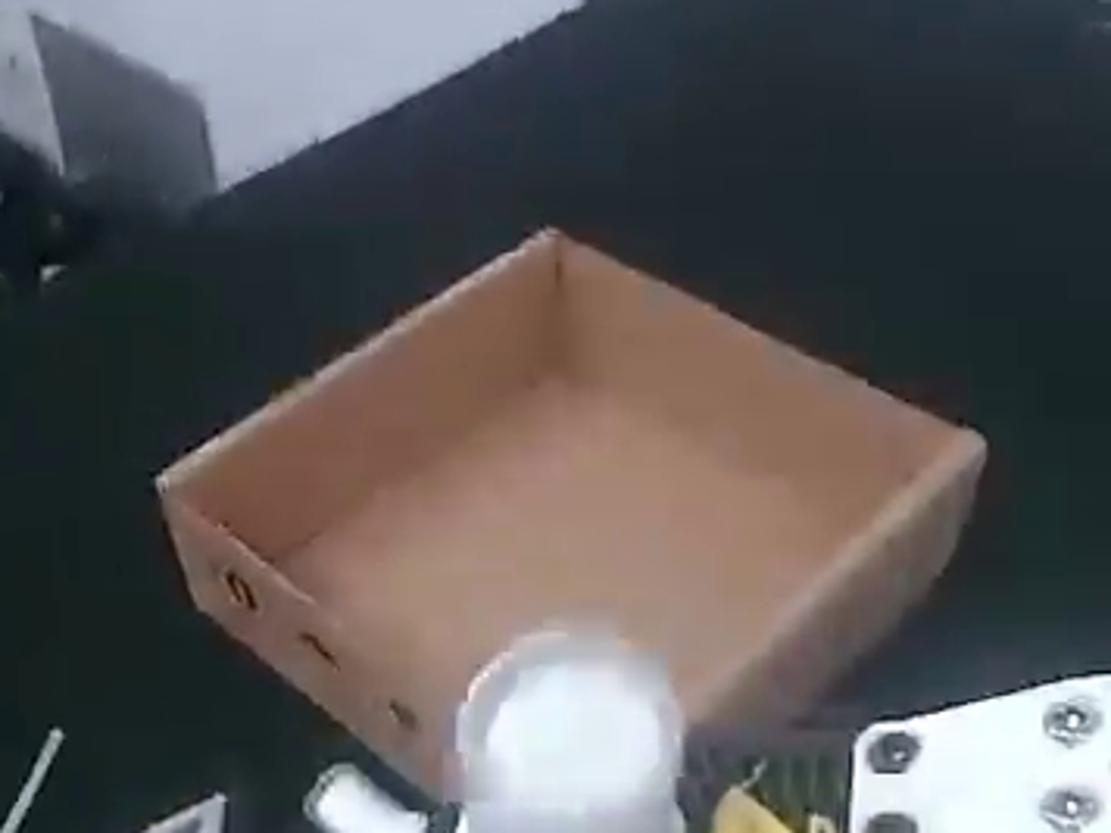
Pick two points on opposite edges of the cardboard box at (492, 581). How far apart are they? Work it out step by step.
True size ≈ 17.7 cm
Endpoints: (312, 697), (828, 368)
Apparent size = sqrt((828 - 312)^2 + (697 - 368)^2) = 612 px
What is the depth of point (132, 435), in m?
0.494
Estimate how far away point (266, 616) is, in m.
0.391
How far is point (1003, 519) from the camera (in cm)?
42.2
